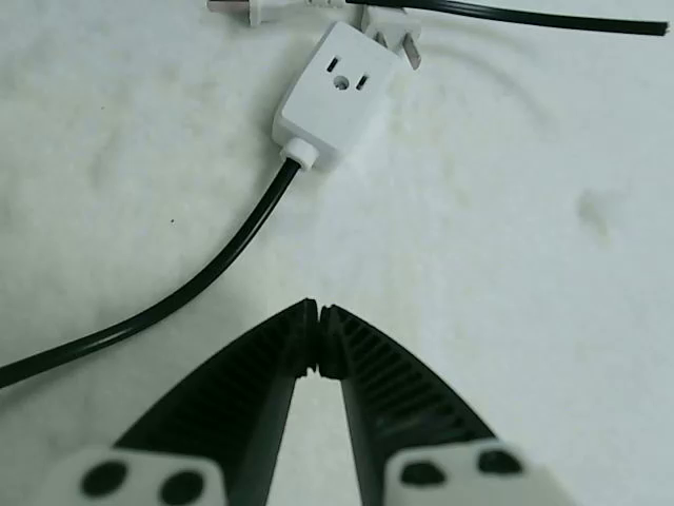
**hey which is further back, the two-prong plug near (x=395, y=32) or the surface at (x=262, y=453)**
the two-prong plug near (x=395, y=32)

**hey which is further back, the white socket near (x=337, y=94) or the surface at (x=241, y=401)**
the white socket near (x=337, y=94)

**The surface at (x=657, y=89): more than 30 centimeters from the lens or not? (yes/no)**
no

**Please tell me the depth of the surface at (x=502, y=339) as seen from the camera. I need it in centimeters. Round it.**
18 centimeters

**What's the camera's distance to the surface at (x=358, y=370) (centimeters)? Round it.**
10 centimeters

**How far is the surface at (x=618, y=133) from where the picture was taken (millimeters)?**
217 millimeters

